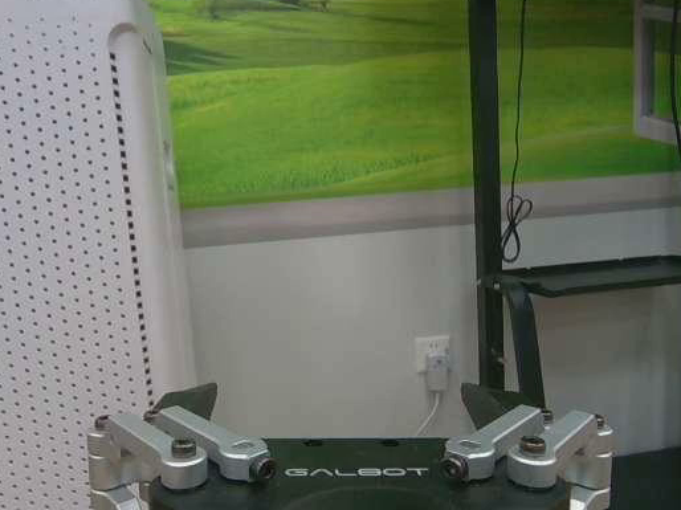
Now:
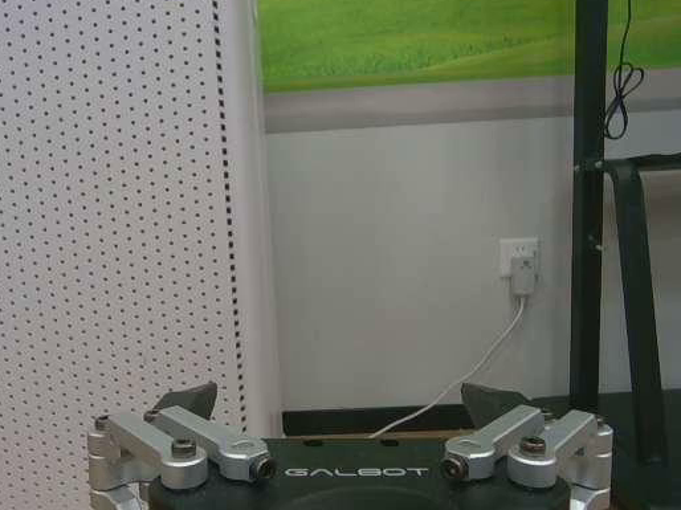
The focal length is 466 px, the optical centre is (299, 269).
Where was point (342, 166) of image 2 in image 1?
[264, 276]
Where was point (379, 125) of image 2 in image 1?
[298, 237]
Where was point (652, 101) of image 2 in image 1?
[543, 209]
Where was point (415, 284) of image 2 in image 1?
[338, 384]
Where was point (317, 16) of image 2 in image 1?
[234, 135]
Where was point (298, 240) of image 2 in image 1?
[224, 348]
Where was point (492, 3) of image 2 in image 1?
[398, 123]
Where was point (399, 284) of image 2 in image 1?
[323, 385]
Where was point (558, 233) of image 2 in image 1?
[467, 330]
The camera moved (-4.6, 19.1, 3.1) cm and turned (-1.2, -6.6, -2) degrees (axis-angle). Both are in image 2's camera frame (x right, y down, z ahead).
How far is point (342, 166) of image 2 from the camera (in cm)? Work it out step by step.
Match in image 1: (264, 276)
Lens distortion: small
Without the rotation = (264, 276) rotated by (1.2, 6.6, 2) degrees = (318, 266)
Disparity in y = 266 - 166 = 100 px
Pixels from centre = 266 - 269 = -3 px
Depth = (focal length × move down - pixels from centre × move ahead) / disparity = (466 × 19.1 - (-3) × 3.1) / 100 = (8900.6 - (-9.3)) / 100 = 8909.9 / 100 = 89.1 cm
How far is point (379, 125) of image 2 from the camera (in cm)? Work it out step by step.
Match in image 1: (298, 237)
Lens distortion: small
Without the rotation = (298, 237) rotated by (1.2, 6.6, 2) degrees = (353, 228)
Disparity in y = 228 - 125 = 103 px
Pixels from centre = 228 - 269 = -41 px
Depth = (focal length × move down - pixels from centre × move ahead) / disparity = (466 × 19.1 - (-41) × 3.1) / 103 = (8900.6 - (-127.1)) / 103 = 9027.7 / 103 = 87.6 cm
